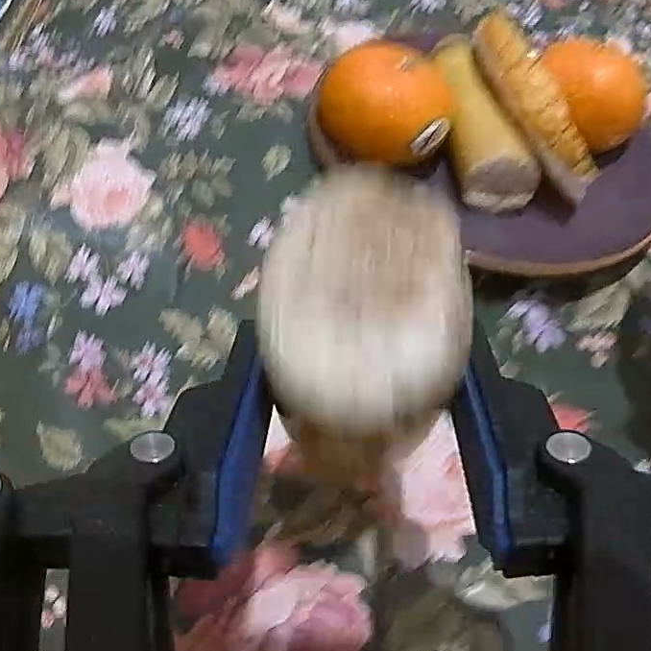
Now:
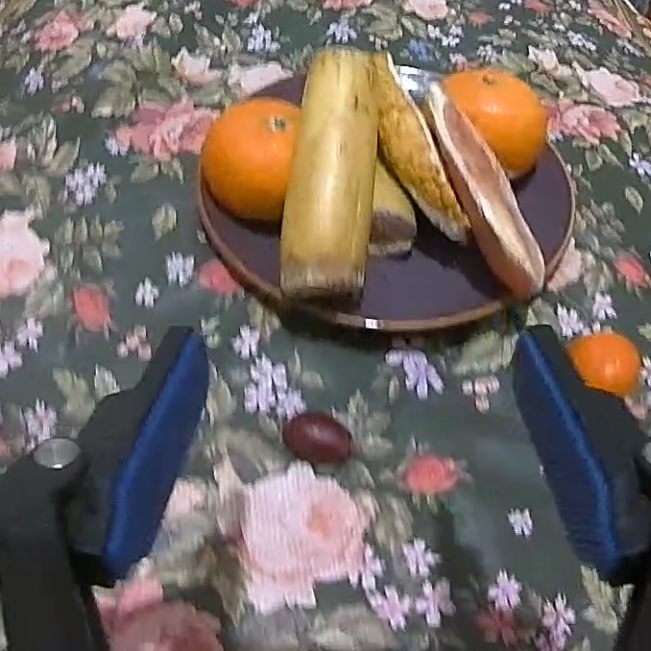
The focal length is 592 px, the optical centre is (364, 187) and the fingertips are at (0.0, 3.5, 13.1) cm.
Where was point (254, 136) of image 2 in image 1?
[382, 75]
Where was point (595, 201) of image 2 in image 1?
out of view
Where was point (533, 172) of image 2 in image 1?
[626, 145]
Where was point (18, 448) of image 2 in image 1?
[124, 397]
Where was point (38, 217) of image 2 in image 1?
[138, 148]
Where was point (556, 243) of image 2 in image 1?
out of view
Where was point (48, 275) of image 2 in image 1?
[153, 207]
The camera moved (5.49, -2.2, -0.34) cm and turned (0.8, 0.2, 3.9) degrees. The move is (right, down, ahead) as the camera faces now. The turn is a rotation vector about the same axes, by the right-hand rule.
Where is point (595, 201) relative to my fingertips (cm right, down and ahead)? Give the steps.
Same point in image 1: out of view, so can't triangulate
Estimated depth ≈ 31.4 cm
Right of the camera ≈ 13.0 cm
Down from the camera ≈ 0.8 cm
Offset = (right, down, depth) - fingertips = (13.0, 0.8, 31.4) - (0.0, 3.5, 13.1) = (13.0, -2.7, 18.3) cm
Would closing now pinch that exact spot? no
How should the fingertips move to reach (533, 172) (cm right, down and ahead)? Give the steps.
Same point in image 1: (626, 145)
Lens distortion: too large to triangulate
Estimated depth ≈ 32.0 cm
Right of the camera ≈ 9.4 cm
Down from the camera ≈ -0.8 cm
Offset = (right, down, depth) - fingertips = (9.4, -0.8, 32.0) - (0.0, 3.5, 13.1) = (9.4, -4.3, 18.9) cm
Would closing now pinch that exact spot? no
